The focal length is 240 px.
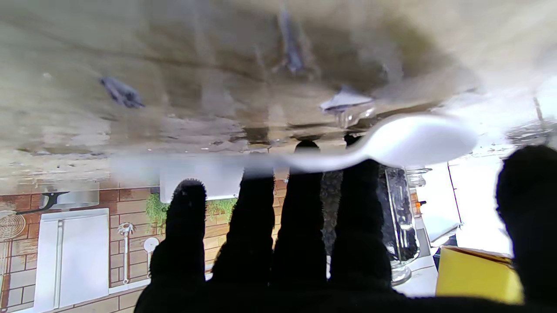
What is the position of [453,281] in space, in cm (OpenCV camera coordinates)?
(16.4, 11.7, 21.9)

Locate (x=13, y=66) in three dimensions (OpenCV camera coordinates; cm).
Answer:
(-5.2, -1.7, 4.5)

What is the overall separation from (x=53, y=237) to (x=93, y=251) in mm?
78

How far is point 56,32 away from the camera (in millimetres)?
38

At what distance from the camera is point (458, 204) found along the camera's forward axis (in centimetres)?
358.7

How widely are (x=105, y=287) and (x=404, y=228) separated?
0.586 m

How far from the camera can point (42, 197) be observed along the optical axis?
0.479m

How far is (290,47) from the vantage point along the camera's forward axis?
5.0 cm

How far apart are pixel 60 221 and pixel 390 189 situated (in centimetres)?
62.5

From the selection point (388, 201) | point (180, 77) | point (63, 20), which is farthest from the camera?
point (388, 201)

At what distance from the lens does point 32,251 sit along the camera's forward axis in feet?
1.487

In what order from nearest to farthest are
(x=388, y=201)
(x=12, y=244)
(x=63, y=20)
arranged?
(x=63, y=20)
(x=388, y=201)
(x=12, y=244)

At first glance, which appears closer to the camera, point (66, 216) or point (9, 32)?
point (9, 32)

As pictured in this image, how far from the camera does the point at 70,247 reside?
1.582 ft

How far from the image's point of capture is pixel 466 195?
3.472 meters

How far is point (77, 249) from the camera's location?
486mm

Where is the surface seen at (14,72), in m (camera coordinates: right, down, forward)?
(-0.054, -0.017, 0.048)

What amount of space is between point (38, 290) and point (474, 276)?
68.9cm

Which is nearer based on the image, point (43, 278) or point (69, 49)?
point (69, 49)

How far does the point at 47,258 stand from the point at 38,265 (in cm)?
1.7

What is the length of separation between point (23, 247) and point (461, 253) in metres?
0.704

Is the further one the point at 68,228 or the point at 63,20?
the point at 68,228

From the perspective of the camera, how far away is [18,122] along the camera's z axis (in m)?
0.074
